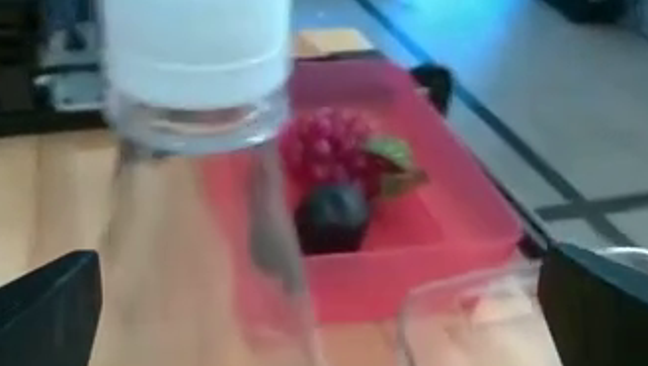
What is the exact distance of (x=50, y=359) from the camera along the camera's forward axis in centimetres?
8.6

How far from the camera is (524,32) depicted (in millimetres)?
3192

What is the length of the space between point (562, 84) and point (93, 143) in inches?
99.63

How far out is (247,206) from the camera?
116 mm

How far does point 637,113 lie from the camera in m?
2.60

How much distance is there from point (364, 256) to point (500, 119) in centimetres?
216.8

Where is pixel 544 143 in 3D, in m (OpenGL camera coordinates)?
(0.773, 0.141, -2.338)

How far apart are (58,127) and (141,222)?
0.49 meters

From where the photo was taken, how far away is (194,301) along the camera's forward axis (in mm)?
127

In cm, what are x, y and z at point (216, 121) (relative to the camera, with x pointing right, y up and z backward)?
(-1.7, 1.0, -10.0)

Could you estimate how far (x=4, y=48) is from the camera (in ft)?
1.71

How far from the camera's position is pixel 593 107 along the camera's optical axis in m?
2.61

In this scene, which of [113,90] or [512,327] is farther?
[512,327]

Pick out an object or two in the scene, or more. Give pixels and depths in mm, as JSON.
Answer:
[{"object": "dark fruit", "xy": [334, 210], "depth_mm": 442}, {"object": "white cap", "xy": [198, 20], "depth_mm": 90}]

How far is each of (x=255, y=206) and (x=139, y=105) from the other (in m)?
0.03

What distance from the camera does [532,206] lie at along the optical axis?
79.18 inches

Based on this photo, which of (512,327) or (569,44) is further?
(569,44)

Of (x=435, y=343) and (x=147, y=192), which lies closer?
(x=147, y=192)
